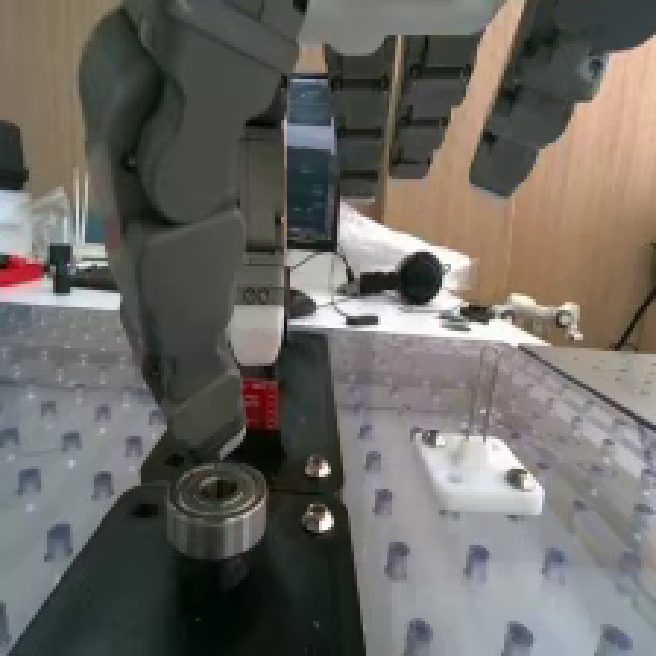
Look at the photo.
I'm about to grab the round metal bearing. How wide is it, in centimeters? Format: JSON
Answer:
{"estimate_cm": 2.1}
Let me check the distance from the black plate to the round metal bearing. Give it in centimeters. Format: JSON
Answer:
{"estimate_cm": 2.1}
